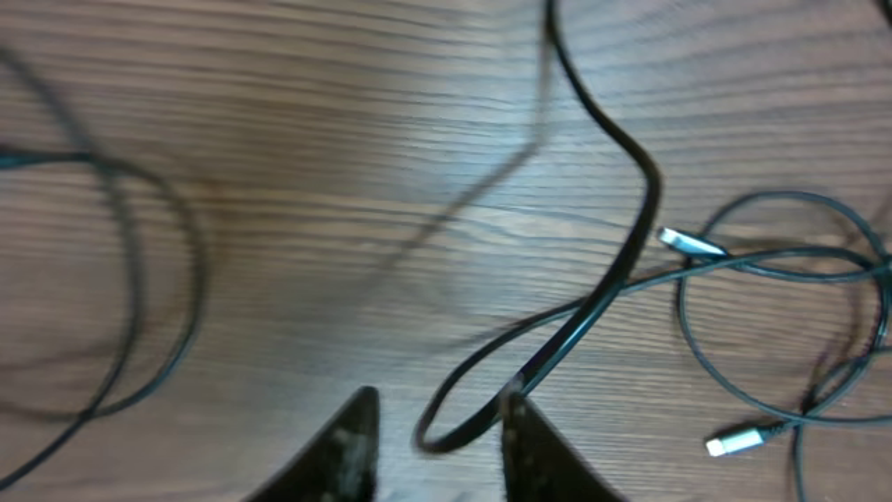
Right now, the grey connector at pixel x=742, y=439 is 0.250 m from the gripper tips.
